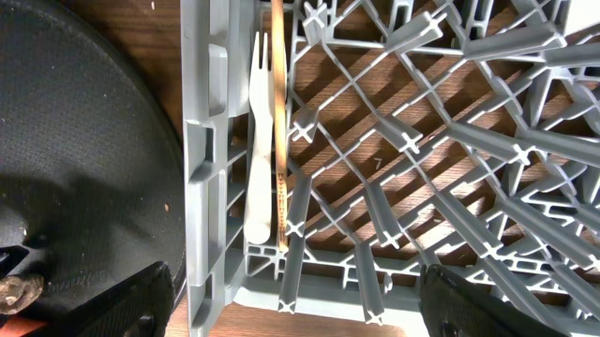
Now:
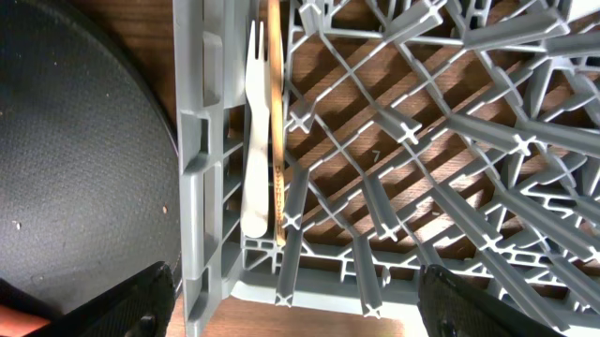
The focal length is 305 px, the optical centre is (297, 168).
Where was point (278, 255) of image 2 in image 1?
[281, 261]
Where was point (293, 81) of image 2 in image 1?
[296, 90]
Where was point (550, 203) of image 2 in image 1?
[551, 211]
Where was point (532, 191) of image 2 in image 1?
[533, 199]
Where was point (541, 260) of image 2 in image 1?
[542, 268]
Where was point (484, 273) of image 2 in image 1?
[485, 280]
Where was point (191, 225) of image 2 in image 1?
[196, 232]
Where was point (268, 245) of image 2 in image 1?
[271, 252]
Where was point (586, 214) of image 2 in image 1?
[587, 222]
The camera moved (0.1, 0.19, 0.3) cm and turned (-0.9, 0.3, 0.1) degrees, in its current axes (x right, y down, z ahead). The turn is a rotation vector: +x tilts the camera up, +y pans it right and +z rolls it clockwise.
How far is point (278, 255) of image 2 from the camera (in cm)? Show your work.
Same point in image 1: (281, 261)
Lens distortion: small
Corrected for the turn = (281, 261) rotated by (0.9, -0.3, -0.1) degrees = (280, 256)
Disparity in x = 280 − 278 = 2 px, too small to triangulate
Depth ≈ 27.1 cm
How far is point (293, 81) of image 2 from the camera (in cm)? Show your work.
Same point in image 1: (296, 90)
Lens distortion: small
Corrected for the turn = (296, 90) rotated by (0.9, -0.3, -0.1) degrees = (294, 85)
Disparity in y = 85 − 81 = 4 px, too small to triangulate
Depth ≈ 23.7 cm
